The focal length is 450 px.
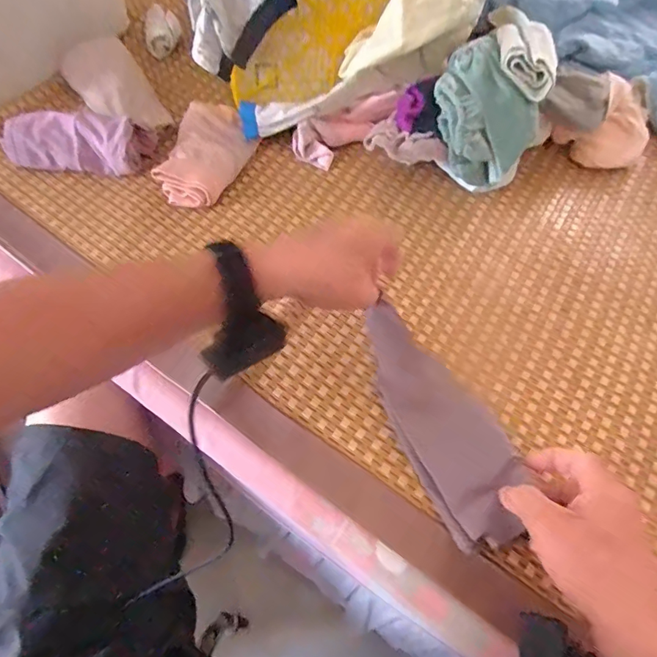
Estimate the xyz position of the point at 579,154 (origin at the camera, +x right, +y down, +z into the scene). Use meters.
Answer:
(0.349, -0.239, 0.683)

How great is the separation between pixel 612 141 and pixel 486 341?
1.248 ft

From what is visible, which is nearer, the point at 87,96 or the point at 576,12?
the point at 87,96

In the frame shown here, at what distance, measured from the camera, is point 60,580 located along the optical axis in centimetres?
41.8

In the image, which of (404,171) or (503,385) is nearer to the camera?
(503,385)

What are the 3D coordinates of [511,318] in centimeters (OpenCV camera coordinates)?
(20.3, -0.9, 52.6)

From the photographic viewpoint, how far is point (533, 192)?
0.643 meters

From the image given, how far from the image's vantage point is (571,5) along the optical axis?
0.798m

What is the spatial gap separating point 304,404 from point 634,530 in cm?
28.0

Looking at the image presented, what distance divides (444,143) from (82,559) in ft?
2.053

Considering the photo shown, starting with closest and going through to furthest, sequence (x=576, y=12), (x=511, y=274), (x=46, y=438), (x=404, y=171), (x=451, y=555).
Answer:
1. (x=451, y=555)
2. (x=46, y=438)
3. (x=511, y=274)
4. (x=404, y=171)
5. (x=576, y=12)

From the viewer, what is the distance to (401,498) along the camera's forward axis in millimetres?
399

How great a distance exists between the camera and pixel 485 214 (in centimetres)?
61.0

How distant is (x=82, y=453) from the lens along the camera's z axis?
45.7cm

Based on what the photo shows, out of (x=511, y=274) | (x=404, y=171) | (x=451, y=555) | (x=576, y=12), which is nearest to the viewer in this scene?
(x=451, y=555)

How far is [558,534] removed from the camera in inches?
13.28

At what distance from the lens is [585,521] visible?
338 millimetres

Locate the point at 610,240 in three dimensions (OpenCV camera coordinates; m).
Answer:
(0.354, -0.107, 0.610)

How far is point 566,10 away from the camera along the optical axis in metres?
0.804

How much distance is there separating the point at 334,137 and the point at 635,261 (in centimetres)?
41.3

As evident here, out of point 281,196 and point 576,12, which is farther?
point 576,12

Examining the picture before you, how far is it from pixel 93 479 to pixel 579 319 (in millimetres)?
566

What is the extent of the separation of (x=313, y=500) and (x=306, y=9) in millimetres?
557
